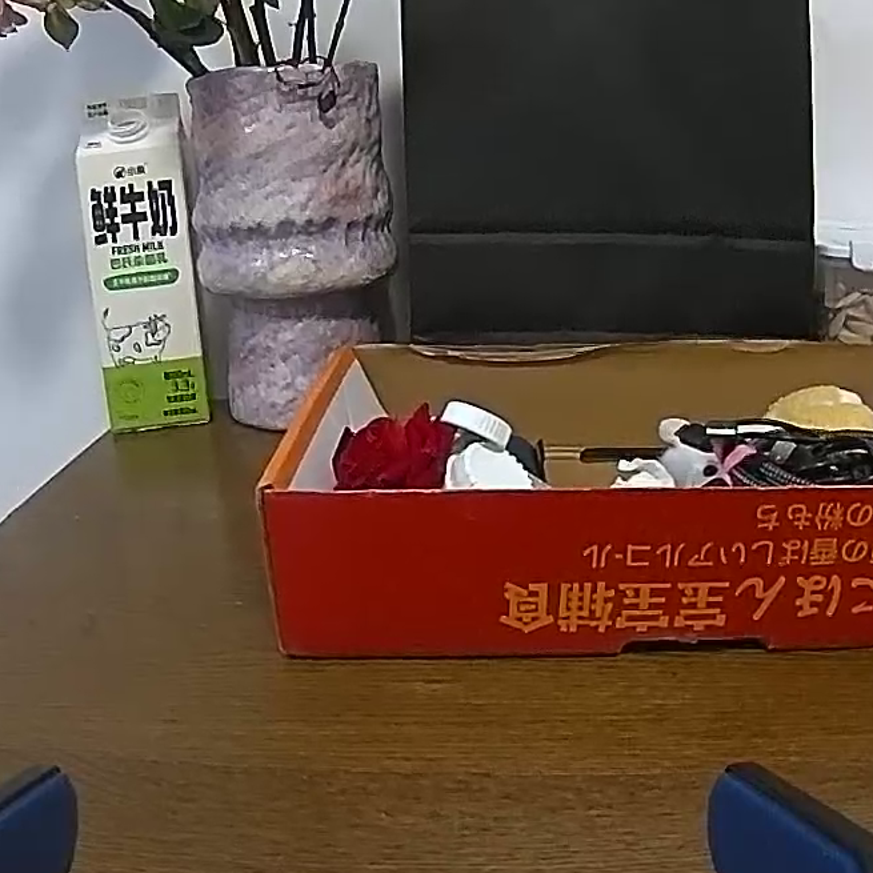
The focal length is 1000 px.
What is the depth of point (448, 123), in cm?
56.8
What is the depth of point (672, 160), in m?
0.555
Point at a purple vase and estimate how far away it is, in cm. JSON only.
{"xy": [295, 215], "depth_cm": 58.4}
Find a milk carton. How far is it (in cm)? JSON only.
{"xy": [132, 185], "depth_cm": 61.9}
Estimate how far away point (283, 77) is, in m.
0.550
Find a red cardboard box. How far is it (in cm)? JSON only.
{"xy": [576, 564], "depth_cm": 35.4}
